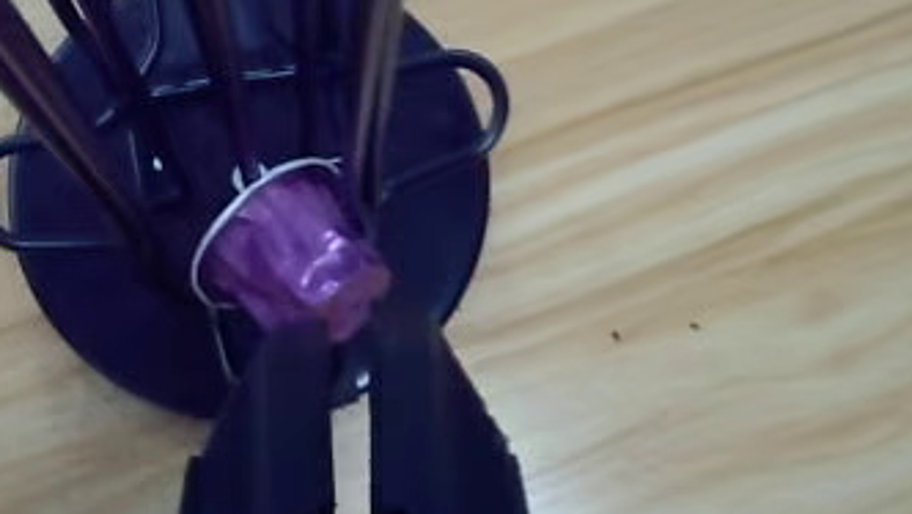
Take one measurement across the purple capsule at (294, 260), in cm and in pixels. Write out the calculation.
Real size ≈ 3.0 cm
Edges: (216, 296), (358, 231)
Apparent size = sqrt((358 - 216)^2 + (296 - 231)^2) = 156 px
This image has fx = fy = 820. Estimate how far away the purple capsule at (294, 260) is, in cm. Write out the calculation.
Depth = focal length * real size / apparent size = 820 * 3.0 / 156 = 15.8 cm
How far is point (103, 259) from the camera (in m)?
0.187
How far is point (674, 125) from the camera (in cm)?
20.1
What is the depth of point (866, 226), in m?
0.199
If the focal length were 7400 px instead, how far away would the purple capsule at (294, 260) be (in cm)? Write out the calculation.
Depth = focal length * real size / apparent size = 7400 * 3.0 / 156 = 142.3 cm
